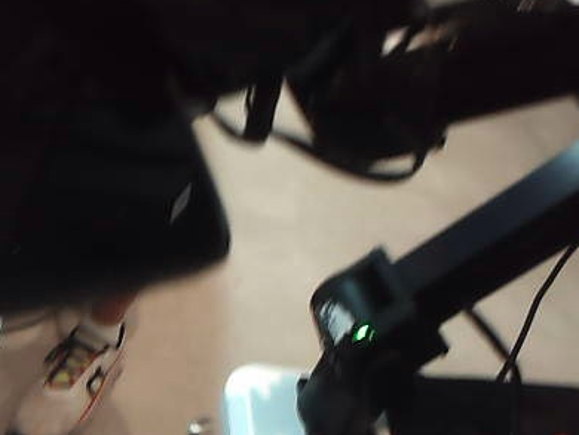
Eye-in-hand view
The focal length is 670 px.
**Question:** From where the camera is, is the point at (578, 294) the more distant one compared to the point at (367, 348)? Reply YES or NO.
**Answer:** YES

**Question:** Which is more close to camera, the point at (227, 284) or the point at (349, 229)? Reply in plain English.
**Answer:** The closer one is the point at (227, 284).

**Question:** Out of the point at (452, 89) and the point at (216, 290), which one is the farther away? Reply in plain English.
**Answer:** The farther one is the point at (216, 290).

**Question:** What is the depth value of the point at (244, 406)? Reply in plain English.
**Answer:** The depth is 1.6 feet.

**Question:** Now find how far the point at (578, 294) is from the point at (349, 229). Reply in plain English.
**Answer:** I get 2.3 feet.

